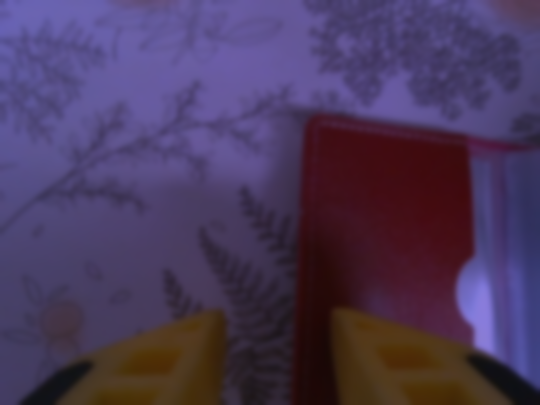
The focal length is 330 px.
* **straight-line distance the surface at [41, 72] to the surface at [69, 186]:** 41 mm
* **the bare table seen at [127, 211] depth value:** 109 mm
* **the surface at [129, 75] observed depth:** 112 mm
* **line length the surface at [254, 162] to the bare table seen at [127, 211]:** 46 mm
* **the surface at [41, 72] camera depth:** 110 mm
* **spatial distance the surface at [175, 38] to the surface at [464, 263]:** 126 mm
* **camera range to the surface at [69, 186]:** 108 mm
